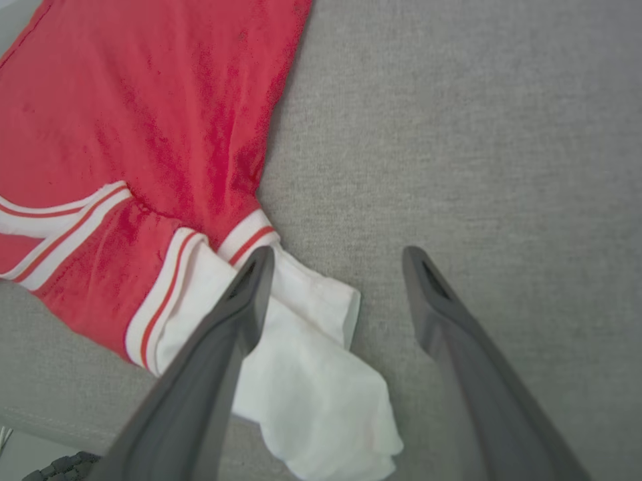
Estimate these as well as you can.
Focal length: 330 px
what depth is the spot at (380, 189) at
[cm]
Approx. 15.1 centimetres.
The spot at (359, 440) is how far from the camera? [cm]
Approx. 11.5 centimetres.
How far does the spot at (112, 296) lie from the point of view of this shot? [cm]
Approx. 16.2 centimetres.
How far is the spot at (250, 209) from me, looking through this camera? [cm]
Approx. 16.0 centimetres.
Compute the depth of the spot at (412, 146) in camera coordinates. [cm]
Approx. 15.2 centimetres.
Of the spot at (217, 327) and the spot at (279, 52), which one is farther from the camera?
The spot at (279, 52).
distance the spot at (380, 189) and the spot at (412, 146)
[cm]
Approx. 2.6 centimetres.
